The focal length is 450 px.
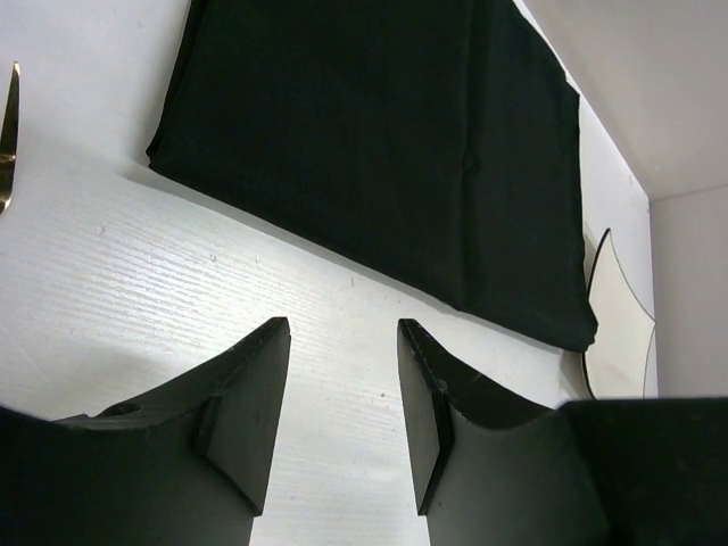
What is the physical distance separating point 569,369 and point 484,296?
19.4 centimetres

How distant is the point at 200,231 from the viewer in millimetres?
208

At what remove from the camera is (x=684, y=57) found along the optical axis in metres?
0.573

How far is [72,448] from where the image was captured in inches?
1.71

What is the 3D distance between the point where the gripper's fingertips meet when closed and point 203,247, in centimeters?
9.7

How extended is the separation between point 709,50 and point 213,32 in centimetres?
63.9

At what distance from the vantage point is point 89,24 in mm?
185

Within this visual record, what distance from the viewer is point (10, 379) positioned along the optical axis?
153 millimetres

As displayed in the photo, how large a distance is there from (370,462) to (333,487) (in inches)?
1.15

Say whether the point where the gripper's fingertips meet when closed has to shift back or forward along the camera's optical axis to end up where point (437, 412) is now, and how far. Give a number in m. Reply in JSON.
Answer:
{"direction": "back", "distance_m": 0.070}

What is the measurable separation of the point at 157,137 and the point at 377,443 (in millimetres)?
203

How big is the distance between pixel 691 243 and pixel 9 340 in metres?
0.960

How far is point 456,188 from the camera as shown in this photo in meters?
0.336

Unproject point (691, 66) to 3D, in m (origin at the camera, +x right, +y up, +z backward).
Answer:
(0.429, 0.282, -0.584)

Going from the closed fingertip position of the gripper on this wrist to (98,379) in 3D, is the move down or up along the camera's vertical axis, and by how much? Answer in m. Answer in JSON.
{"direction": "down", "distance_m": 0.023}

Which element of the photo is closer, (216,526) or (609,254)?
(216,526)

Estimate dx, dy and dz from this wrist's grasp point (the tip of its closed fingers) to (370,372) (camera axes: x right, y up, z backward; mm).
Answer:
(8, -41, -122)

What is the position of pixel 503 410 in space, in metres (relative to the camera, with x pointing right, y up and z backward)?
(0.022, -0.021, -0.072)

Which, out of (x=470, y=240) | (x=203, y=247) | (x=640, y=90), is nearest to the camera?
(x=203, y=247)

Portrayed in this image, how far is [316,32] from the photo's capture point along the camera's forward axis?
0.256 metres

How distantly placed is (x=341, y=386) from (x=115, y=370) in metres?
0.119

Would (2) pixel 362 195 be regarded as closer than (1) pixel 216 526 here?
No

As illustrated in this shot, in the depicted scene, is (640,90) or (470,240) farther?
(640,90)

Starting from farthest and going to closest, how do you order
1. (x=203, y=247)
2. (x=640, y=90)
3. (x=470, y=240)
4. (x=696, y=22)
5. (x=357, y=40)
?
(x=640, y=90)
(x=696, y=22)
(x=470, y=240)
(x=357, y=40)
(x=203, y=247)

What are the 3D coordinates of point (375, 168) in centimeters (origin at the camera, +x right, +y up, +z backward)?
(0.5, 6.8, -27.6)

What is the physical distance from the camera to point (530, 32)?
485 mm

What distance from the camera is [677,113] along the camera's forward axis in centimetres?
66.1
